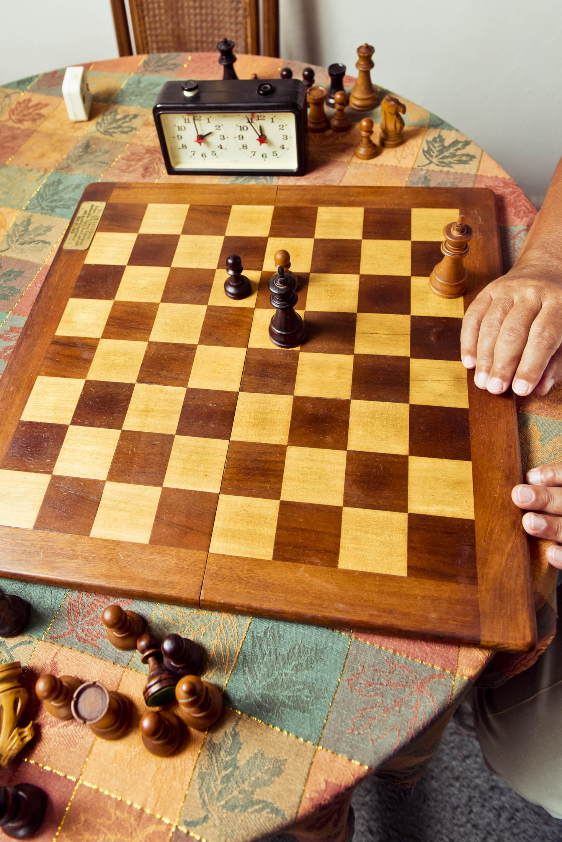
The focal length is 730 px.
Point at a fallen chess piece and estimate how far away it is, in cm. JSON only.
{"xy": [102, 710], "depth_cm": 58.6}
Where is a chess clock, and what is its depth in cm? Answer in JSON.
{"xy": [233, 126], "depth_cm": 91.4}
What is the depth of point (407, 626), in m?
0.62
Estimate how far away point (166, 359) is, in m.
0.79
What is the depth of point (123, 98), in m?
1.11
